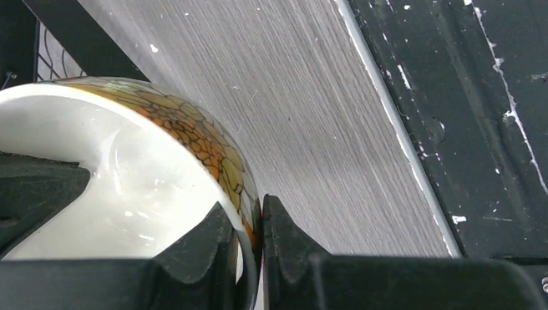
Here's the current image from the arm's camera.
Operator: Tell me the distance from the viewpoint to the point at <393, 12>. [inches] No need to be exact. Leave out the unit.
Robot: 9
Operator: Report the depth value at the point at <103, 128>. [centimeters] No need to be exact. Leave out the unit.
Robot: 15
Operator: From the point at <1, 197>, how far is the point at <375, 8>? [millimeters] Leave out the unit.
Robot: 221
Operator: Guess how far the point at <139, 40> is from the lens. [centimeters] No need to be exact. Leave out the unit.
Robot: 36
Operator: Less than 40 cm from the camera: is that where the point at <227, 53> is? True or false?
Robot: true
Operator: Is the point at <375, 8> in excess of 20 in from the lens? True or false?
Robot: false
